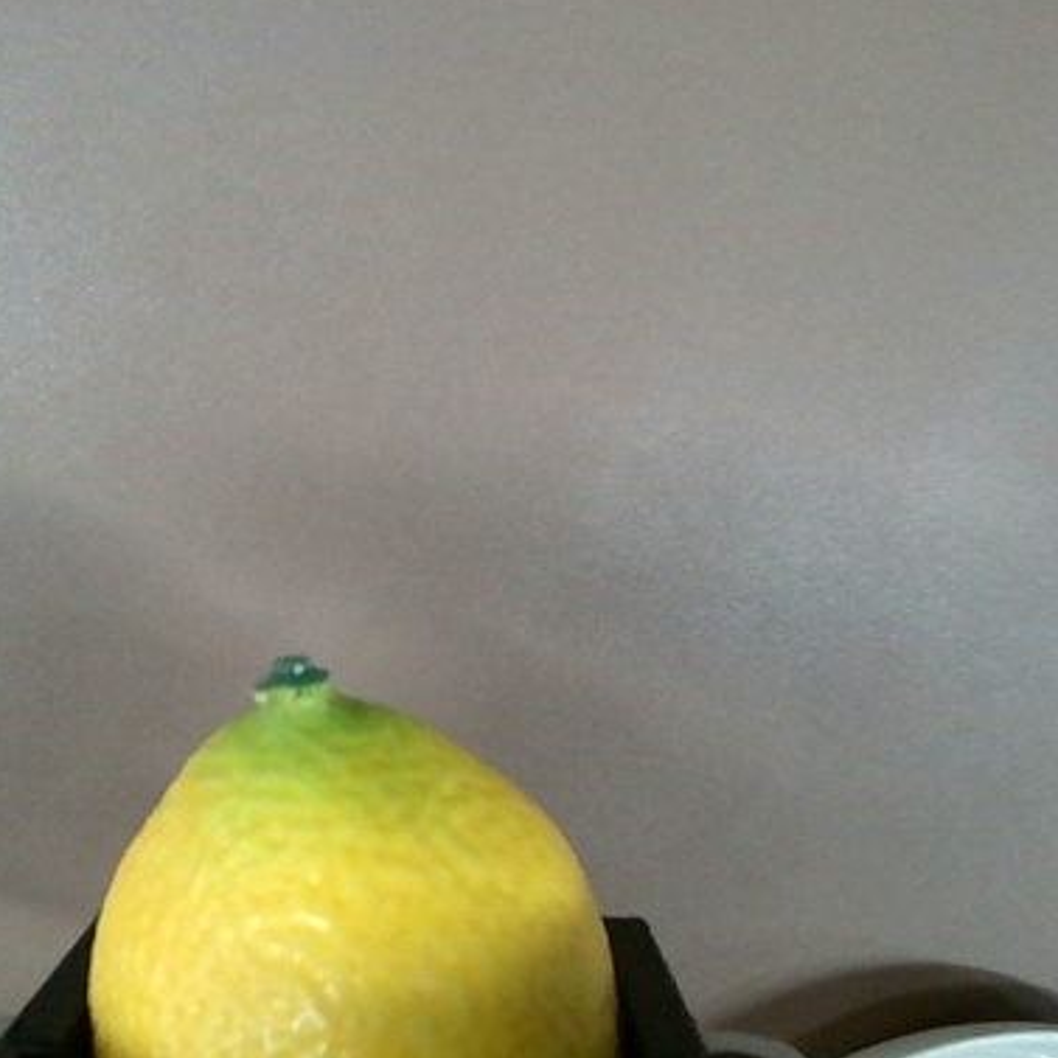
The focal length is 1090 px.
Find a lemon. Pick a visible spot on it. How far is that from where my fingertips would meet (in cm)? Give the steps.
Where the fingertips would meet: at (375, 990), depth ≈ 16.4 cm
Lemon: at (352, 994), depth ≈ 10.5 cm
Forward = object depth − fingertip depth = 10.5 − 16.4 = -5.9 cm
Right of the fingertips ≈ 0.1 cm
Down from the fingertips ≈ -2.2 cm
Total distance = √(forward² + right² + down²) = √((-5.9)² + 0.1² + (-2.2)²) = 6.3 cm
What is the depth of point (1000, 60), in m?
0.236
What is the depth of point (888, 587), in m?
0.252
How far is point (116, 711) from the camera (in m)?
0.229
